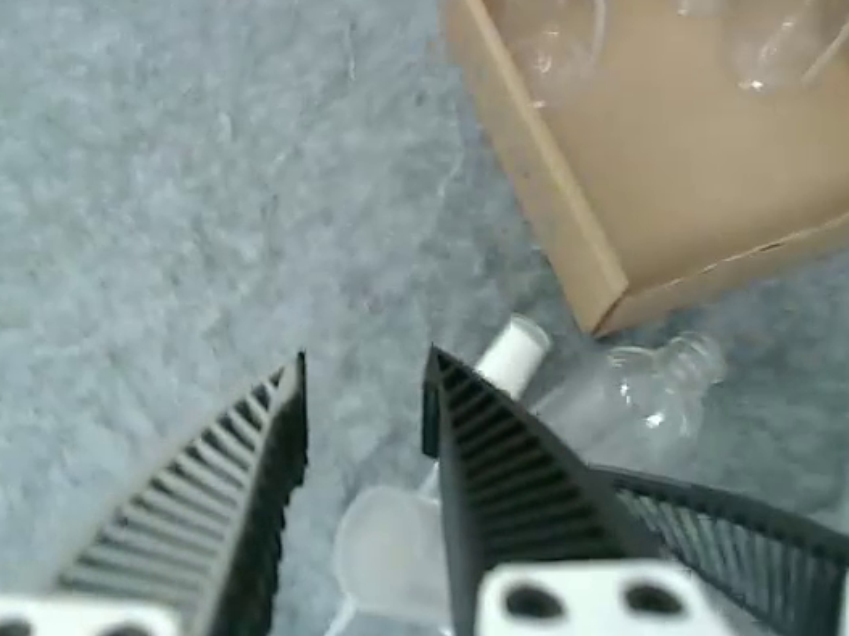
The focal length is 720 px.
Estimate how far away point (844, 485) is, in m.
0.25
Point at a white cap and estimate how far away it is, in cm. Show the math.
Pixel: (514, 348)
Edge pixels: (495, 339), (535, 369)
Span in pixels = √((535 - 495)² + (369 - 339)²) = 50 px
Actual span ≈ 1.8 cm
Distance from the camera = focal length · actual span / span in pixels = 720 · 1.8 / 50 = 25.9 cm
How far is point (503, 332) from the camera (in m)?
0.27
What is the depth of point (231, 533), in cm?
8.7
